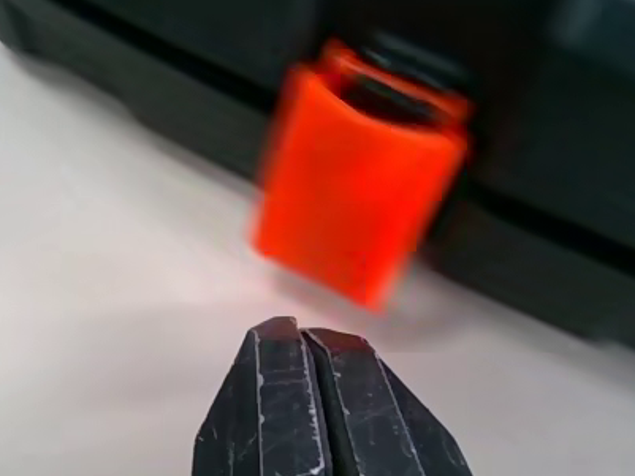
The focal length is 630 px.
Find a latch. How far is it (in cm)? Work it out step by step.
Location: (358, 182)
Opposite edges: (299, 273), (398, 75)
Span in pixels = sqrt((398 - 299)^2 + (273 - 75)^2) = 221 px
Actual span ≈ 3.6 cm
Depth = focal length * actual span / span in pixels = 630 * 3.6 / 221 = 10.3 cm
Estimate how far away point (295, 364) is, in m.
0.080
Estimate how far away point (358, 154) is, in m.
0.093
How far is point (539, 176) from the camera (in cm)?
10.0
